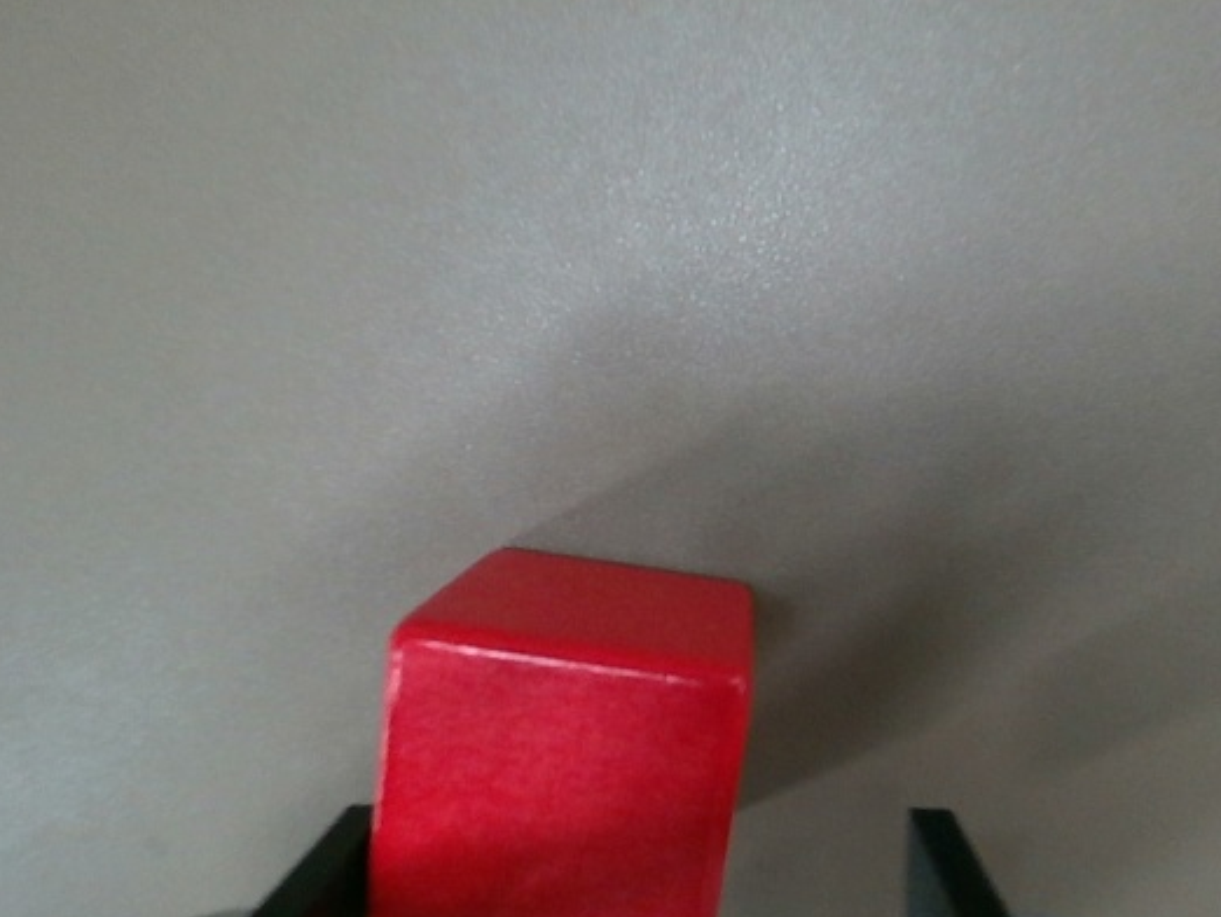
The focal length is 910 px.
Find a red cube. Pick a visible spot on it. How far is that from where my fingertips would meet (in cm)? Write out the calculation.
Where the fingertips would meet: pixel (652, 832), depth ≈ 16.4 cm
Red cube: pixel (569, 691), depth ≈ 12.0 cm
Ahead = object depth − fingertip depth = 12.0 − 16.4 = -4.4 cm
Right of the fingertips ≈ -0.8 cm
Down from the fingertips ≈ -3.5 cm
Distance = √(ahead² + right² + down²) = √((-4.4)² + (-0.8)² + (-3.5)²) = 5.7 cm
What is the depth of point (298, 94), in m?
0.152
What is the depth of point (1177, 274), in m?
0.152
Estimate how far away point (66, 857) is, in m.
0.176
